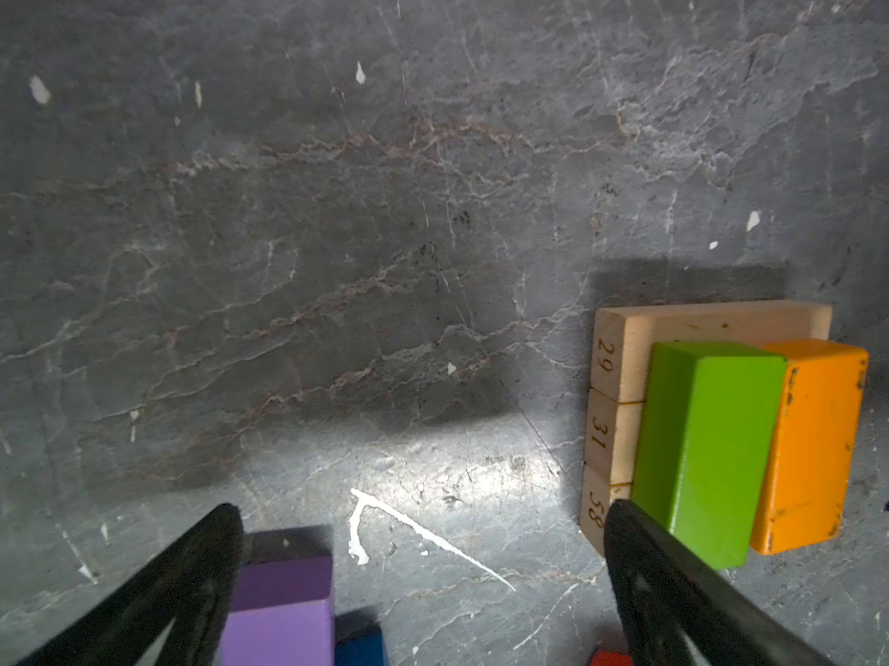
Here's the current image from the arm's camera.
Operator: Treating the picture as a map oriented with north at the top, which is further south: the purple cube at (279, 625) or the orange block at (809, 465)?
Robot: the purple cube
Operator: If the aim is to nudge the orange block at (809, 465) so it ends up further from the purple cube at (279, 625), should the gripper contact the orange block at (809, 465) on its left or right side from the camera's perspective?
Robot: left
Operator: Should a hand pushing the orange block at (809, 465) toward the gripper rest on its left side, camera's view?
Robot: no
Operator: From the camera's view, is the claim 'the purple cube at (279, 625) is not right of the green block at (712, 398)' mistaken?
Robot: no
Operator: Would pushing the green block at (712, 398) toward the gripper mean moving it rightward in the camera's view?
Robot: no
